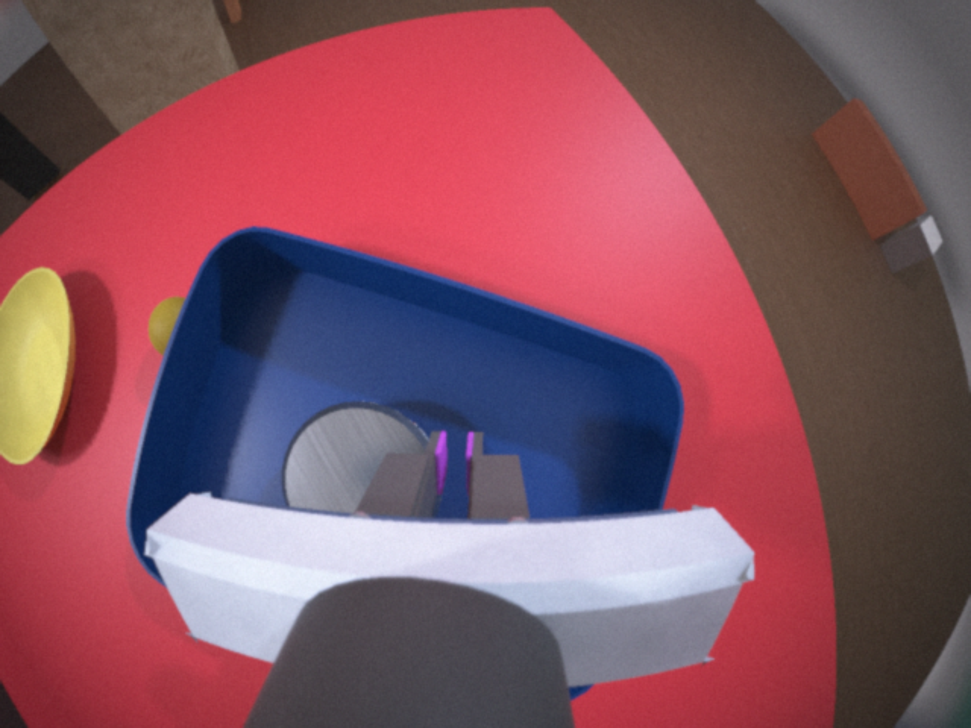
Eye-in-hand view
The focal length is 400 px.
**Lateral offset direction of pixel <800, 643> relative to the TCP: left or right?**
right

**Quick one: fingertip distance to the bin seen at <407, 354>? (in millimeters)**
102

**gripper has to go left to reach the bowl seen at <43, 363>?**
Yes.

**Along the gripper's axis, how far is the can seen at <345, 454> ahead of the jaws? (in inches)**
1.4

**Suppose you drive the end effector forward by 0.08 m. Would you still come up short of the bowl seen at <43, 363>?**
No.

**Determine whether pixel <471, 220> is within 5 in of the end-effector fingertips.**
No.

